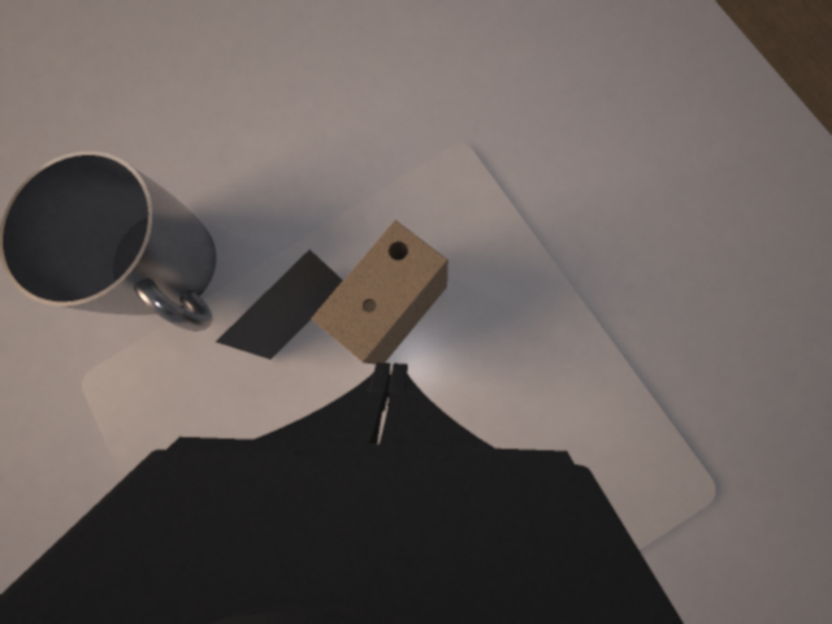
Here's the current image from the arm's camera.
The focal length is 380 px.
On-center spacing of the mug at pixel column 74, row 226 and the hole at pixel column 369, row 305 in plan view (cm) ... 15.8
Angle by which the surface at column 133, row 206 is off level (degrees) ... 80
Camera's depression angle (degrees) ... 80
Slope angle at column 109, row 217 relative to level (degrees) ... 81
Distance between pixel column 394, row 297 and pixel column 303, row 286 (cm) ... 6.6
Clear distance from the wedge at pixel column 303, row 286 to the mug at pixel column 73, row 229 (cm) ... 1.9
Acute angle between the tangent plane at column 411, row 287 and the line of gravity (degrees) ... 89
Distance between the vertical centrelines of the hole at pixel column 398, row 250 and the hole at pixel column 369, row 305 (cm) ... 3.0
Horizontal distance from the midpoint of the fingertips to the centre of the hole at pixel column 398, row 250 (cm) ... 5.9
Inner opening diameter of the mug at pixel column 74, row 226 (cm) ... 7.9
